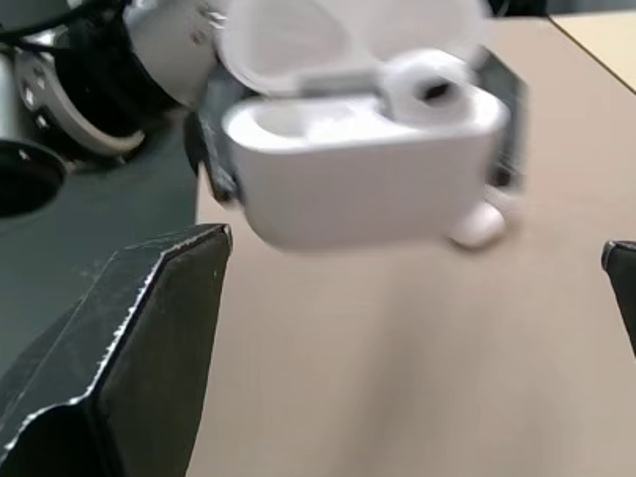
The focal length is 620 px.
pixel (x=373, y=347) minus pixel (x=351, y=199) depth (centimetres) ... 20
distance from camera to the open white case @ (x=351, y=144) (centimetres) ... 11
camera depth of pixel (x=312, y=244) (centimetres) ... 13
pixel (x=468, y=51) camera distance (centimetres) ... 12
d(pixel (x=351, y=199), pixel (x=243, y=82)) (centimetres) ... 3
